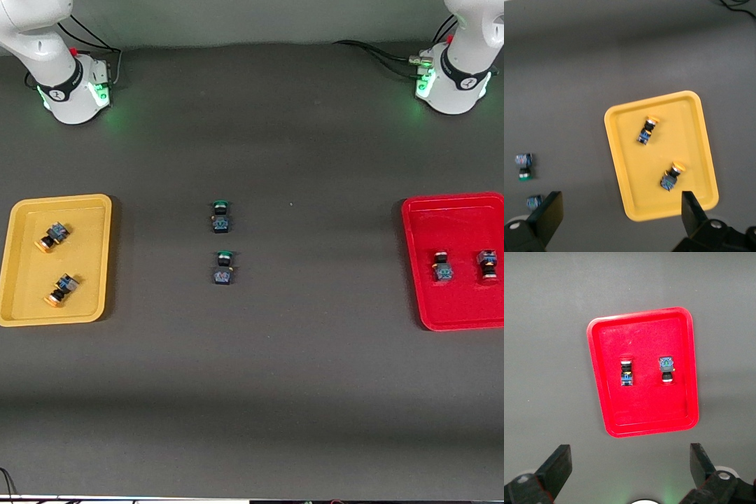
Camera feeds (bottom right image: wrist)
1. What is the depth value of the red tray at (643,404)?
23.1 inches
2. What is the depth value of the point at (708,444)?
23.9 inches
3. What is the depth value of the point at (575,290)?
20.5 inches
